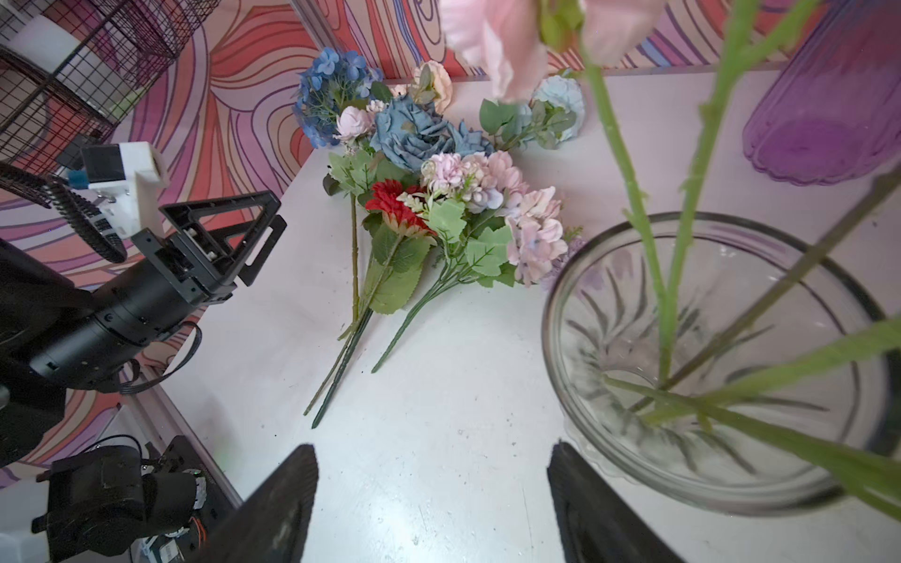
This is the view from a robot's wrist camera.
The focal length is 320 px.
where's the vase at pixel (708, 466) from the tool tip, lateral vertical and depth
=> The three-part move needed to put the fingertips on the vase at pixel (708, 466) is 9.1 cm to the right, 0.9 cm down and 0.4 cm forward.
Check whether the end effector's approach axis comes within 2 cm of the red flower.
=> no
how much further forward from the fingertips to the red flower
=> The remaining forward travel before the fingers are even with the red flower is 25.3 cm.
